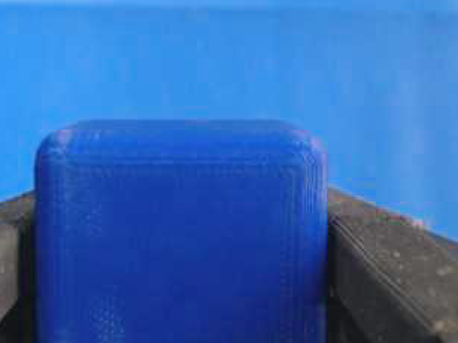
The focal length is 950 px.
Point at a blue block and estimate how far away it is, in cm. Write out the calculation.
Pixel: (181, 261)
Edge pixels: (34, 263), (327, 263)
Span in pixels = 327 - 34 = 293 px
Real span ≈ 4.2 cm
Distance from the camera = focal length × real span / span in pixels = 950 × 4.2 / 293 = 13.6 cm
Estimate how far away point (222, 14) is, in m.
0.380
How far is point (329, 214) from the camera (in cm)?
14.3
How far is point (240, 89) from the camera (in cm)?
37.7
